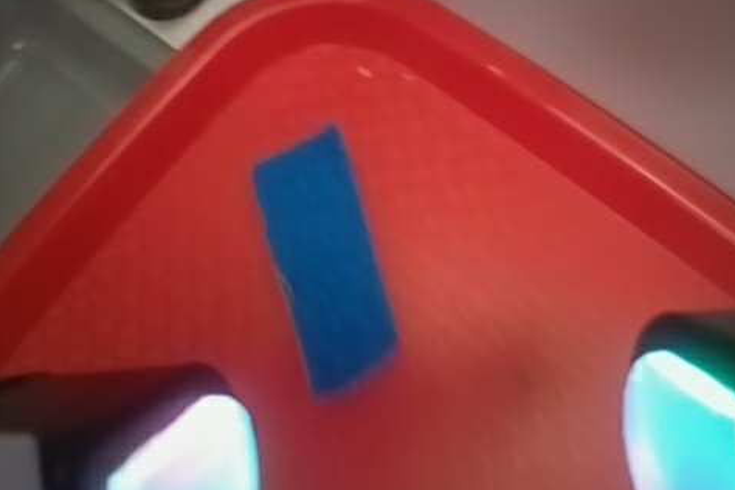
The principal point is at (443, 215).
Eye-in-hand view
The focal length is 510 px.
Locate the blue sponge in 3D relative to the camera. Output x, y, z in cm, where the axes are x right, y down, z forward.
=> [-3.8, -0.7, 14.1]
